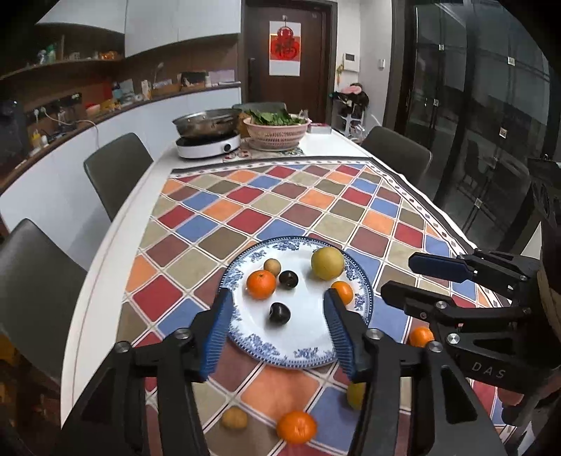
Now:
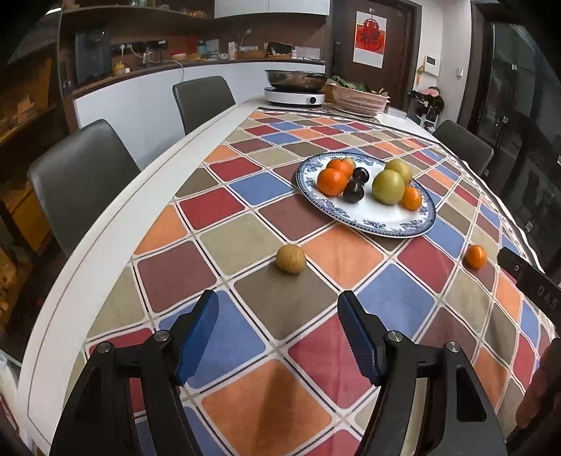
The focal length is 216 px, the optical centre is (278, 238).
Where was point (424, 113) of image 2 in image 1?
[349, 112]
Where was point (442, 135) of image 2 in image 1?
[373, 144]
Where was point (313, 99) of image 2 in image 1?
[227, 146]
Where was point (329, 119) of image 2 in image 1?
[247, 170]
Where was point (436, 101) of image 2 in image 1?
[360, 97]
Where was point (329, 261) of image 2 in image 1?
[268, 405]
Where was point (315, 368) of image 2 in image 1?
out of view
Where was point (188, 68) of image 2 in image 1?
[102, 123]
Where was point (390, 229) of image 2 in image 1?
[322, 354]
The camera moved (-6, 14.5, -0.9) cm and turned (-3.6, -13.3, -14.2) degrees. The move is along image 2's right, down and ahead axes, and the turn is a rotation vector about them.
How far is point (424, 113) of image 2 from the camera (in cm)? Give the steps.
In image 1: (349, 112)
Lens distortion: too large to triangulate
Depth ≈ 145.1 cm
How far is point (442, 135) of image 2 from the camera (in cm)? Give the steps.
In image 1: (373, 144)
Lens distortion: too large to triangulate
Depth ≈ 66.6 cm
